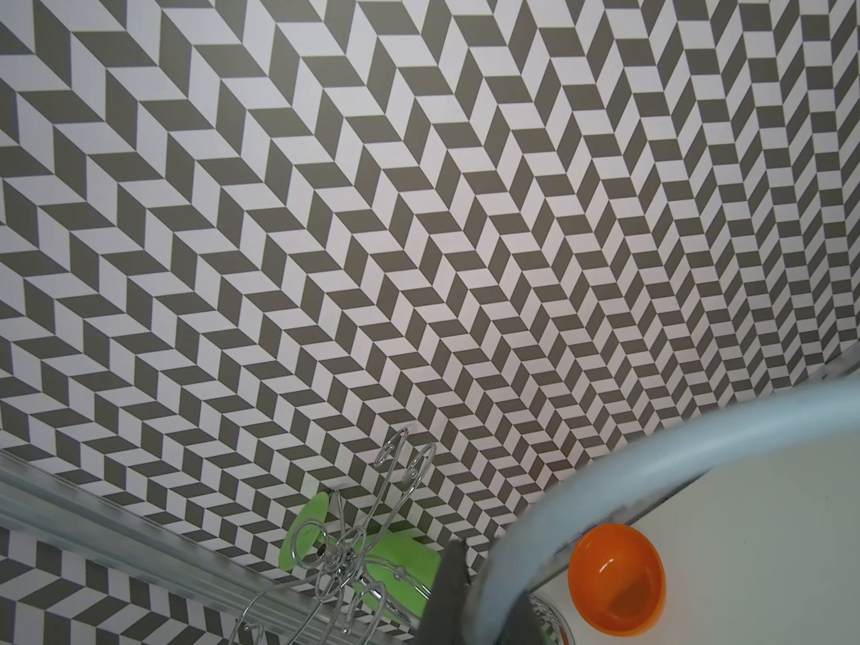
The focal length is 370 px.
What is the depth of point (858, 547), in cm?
37.1
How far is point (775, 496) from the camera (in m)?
0.437
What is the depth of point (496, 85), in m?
0.273
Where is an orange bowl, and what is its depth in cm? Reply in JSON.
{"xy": [617, 581], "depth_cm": 46.7}
